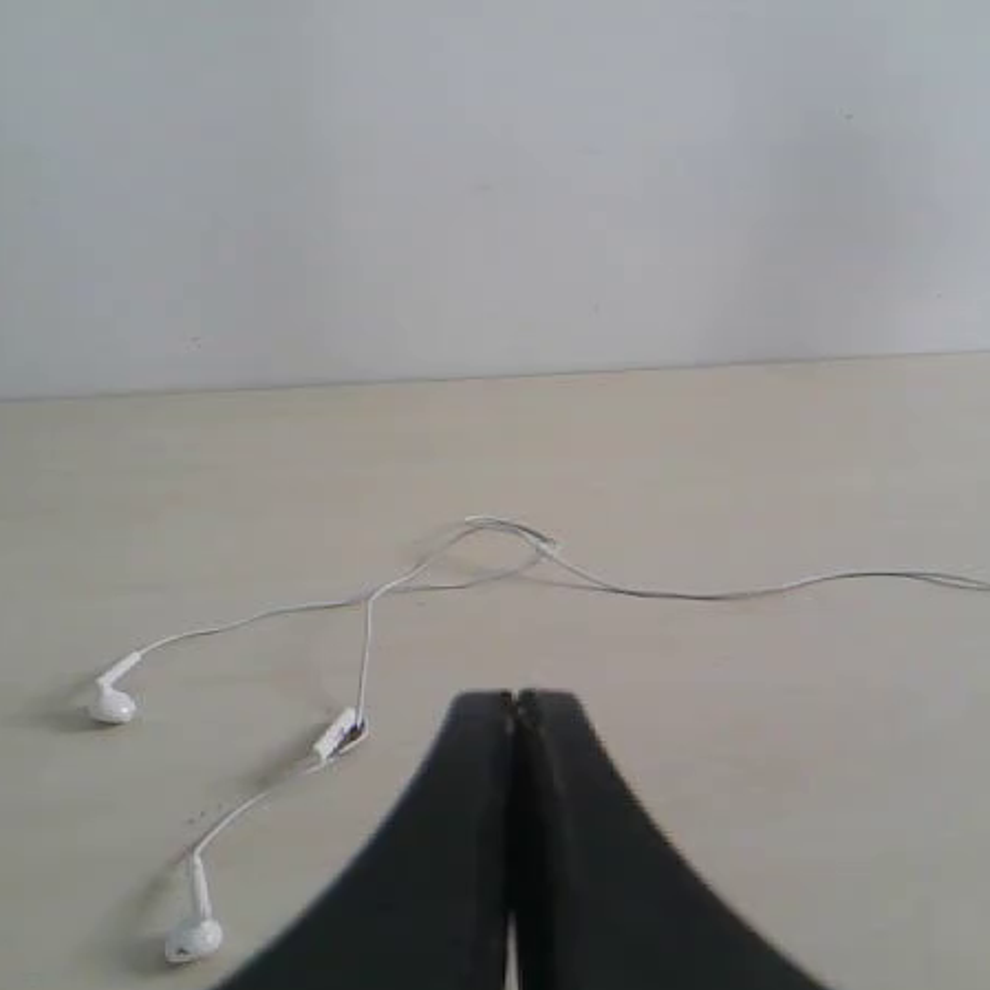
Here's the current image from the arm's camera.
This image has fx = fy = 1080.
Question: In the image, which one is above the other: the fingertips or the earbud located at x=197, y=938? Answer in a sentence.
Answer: In the image, the fingertips are above the earbud located at x=197, y=938.

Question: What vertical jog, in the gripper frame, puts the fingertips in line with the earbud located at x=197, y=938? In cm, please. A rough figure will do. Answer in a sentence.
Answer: Shift 18 cm down.

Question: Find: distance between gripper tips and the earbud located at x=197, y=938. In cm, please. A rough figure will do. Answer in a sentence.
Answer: I estimate 26 cm.

